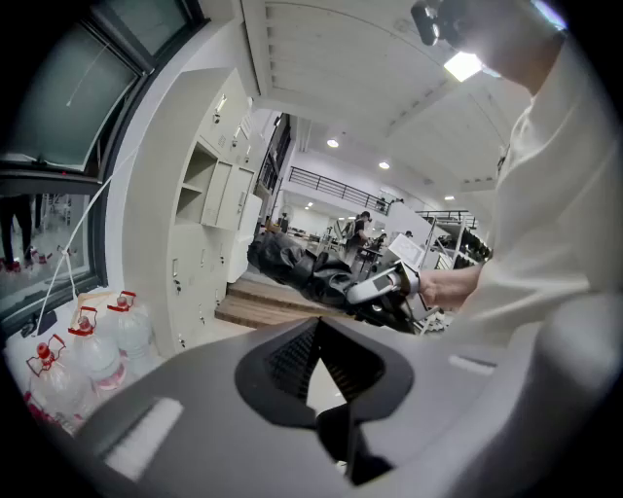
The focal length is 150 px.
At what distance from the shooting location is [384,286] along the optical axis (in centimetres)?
21.9

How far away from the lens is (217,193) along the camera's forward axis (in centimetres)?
80.1

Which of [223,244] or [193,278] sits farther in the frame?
[223,244]

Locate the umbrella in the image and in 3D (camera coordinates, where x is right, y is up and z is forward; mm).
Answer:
[303,267], at (-16, -33, 243)

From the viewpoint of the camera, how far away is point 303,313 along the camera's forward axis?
171.1 centimetres

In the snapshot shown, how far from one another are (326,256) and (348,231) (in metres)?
2.758

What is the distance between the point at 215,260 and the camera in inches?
43.31

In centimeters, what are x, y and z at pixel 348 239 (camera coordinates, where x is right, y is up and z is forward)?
(68.2, 16.2, 280.4)

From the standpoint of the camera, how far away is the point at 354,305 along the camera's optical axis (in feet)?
0.729

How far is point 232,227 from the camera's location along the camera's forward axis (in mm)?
897

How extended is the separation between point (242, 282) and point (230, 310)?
1.621 ft

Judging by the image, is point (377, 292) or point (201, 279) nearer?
point (377, 292)

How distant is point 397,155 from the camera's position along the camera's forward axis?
204.8cm

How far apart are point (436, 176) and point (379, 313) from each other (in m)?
3.238

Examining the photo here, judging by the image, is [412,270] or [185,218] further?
[185,218]

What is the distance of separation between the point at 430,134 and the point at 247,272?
3136 mm

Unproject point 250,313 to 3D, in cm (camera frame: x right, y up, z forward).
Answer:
(-64.9, -68.7, 139.2)

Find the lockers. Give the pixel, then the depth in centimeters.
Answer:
[209,195], 78.4 centimeters

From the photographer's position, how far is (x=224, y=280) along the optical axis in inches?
54.23
